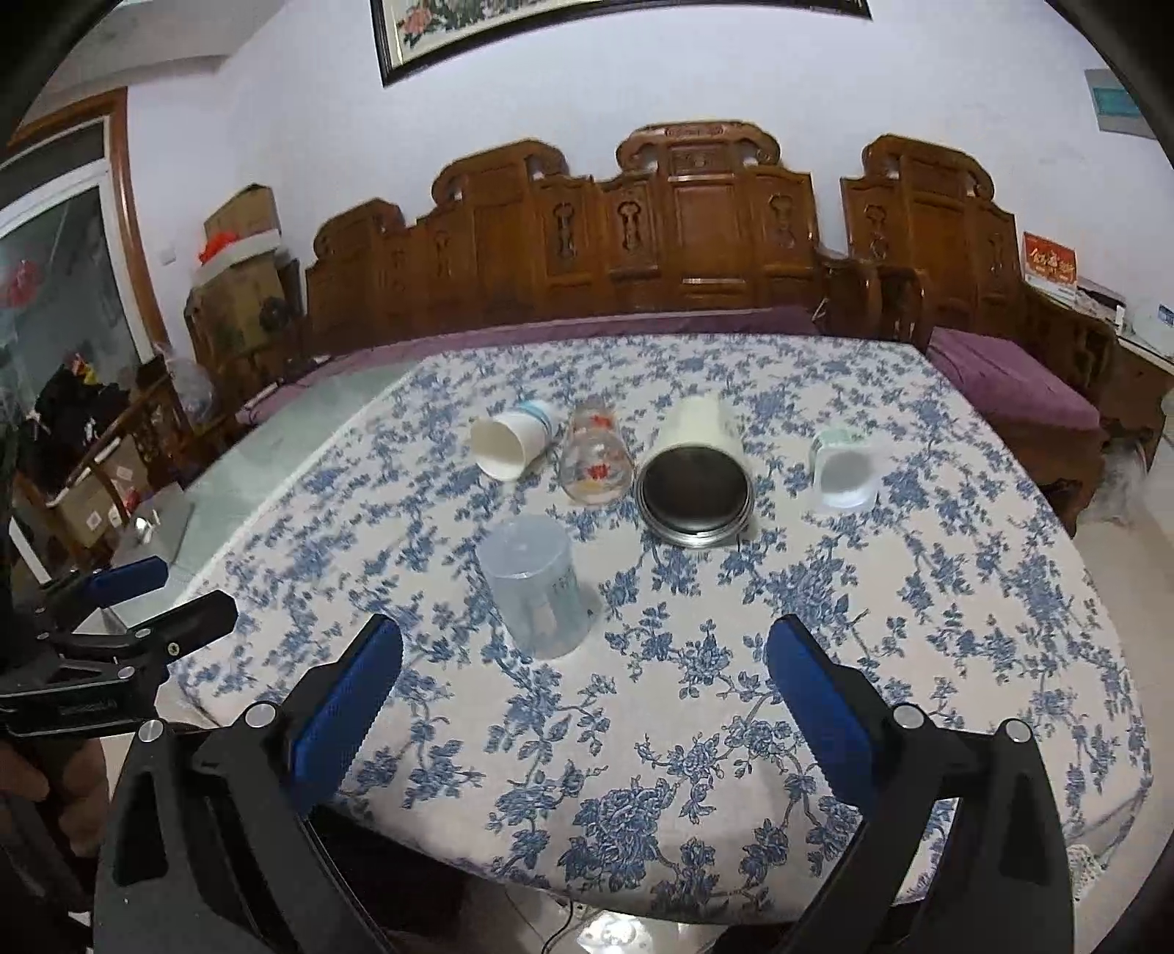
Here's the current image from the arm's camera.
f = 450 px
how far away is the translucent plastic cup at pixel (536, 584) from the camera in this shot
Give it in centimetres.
25.2
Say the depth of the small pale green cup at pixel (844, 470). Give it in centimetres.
33.6
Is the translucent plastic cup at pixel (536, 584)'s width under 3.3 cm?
No
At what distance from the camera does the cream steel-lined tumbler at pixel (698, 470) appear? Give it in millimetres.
356
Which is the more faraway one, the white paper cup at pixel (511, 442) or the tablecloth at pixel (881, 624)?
white paper cup
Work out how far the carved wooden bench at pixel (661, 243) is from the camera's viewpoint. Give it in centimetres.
126.5
